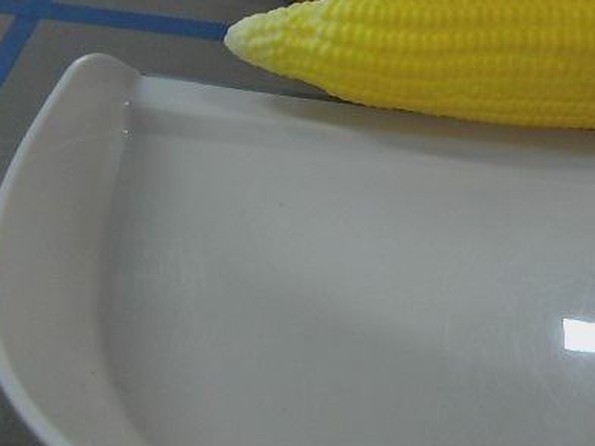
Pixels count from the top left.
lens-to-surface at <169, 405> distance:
0.202 metres.
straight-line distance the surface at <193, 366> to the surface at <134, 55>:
0.134 metres.
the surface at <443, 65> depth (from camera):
0.225 metres.
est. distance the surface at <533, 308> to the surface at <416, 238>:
0.042 metres.
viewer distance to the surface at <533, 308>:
0.212 metres.
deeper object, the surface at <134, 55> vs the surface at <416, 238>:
The surface at <134, 55>.
